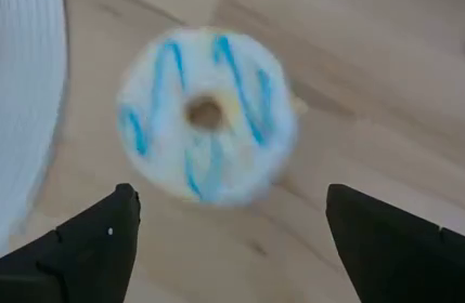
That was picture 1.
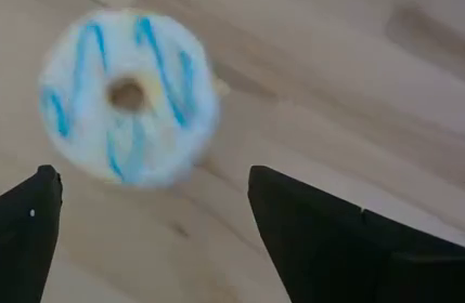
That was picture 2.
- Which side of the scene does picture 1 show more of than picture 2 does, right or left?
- Left
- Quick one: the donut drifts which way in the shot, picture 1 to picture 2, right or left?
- Left
